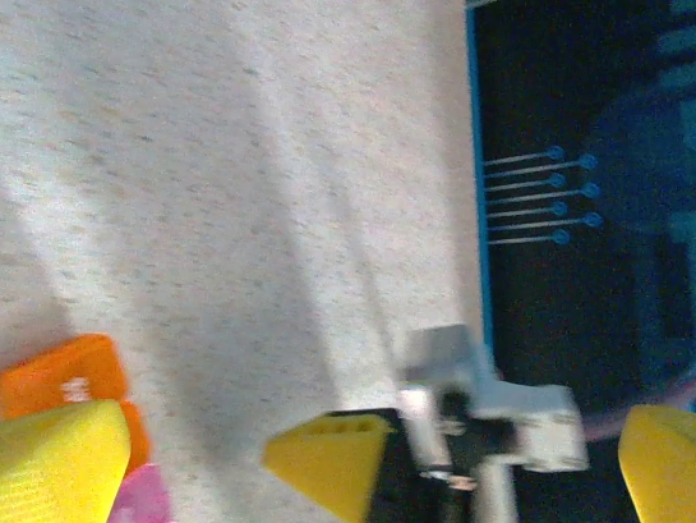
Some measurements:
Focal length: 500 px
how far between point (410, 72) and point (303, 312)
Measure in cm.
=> Around 29 centimeters.
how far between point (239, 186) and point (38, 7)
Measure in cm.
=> Around 12 centimeters.
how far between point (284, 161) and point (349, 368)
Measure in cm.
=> Around 16 centimeters.
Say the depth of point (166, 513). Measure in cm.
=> It's about 21 centimeters away.
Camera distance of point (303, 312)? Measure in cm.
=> Roughly 33 centimeters from the viewpoint.
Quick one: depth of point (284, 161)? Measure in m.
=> Looks like 0.32 meters.
